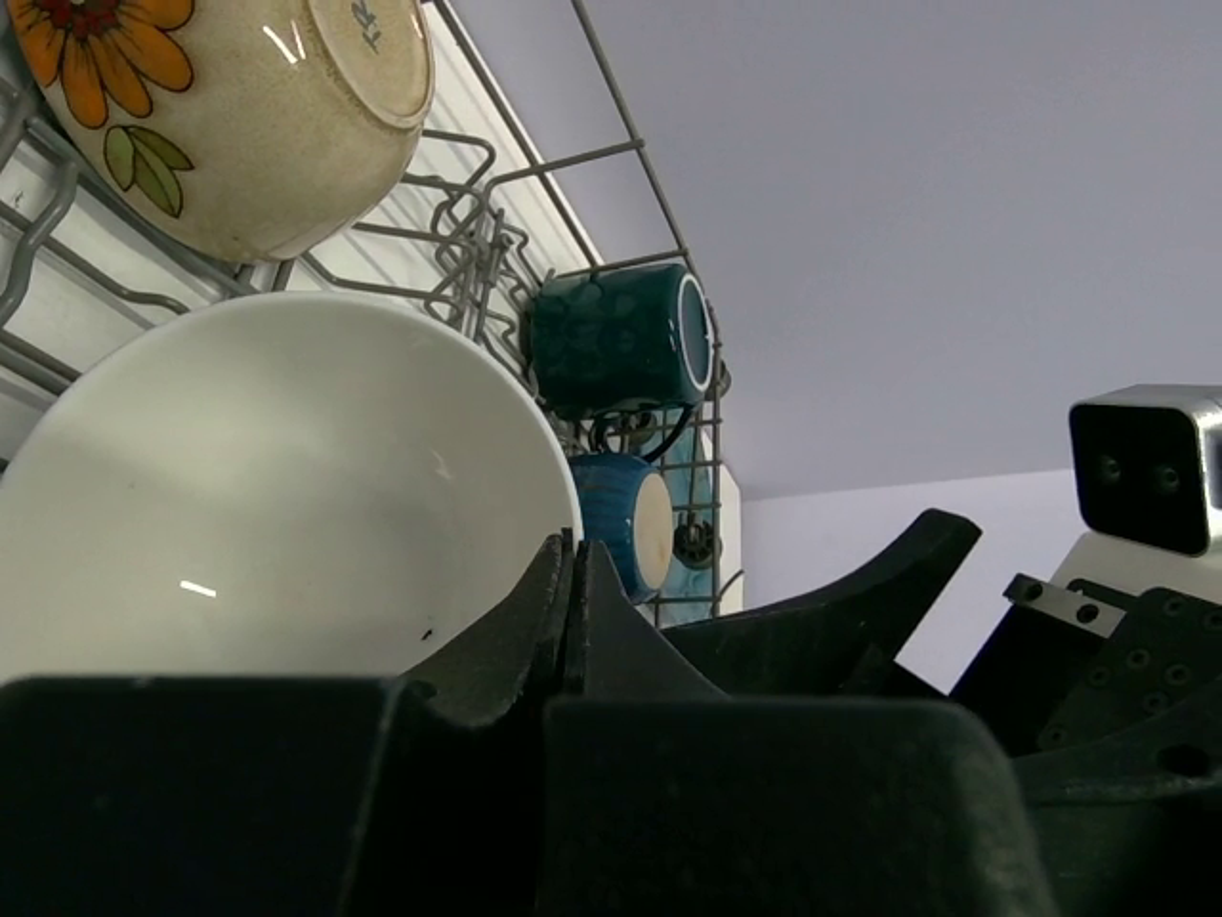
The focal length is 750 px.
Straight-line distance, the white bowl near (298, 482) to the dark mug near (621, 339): 9.6 in.
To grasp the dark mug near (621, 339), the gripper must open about 4.3 in.
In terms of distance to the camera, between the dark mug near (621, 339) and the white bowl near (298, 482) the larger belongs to the dark mug.
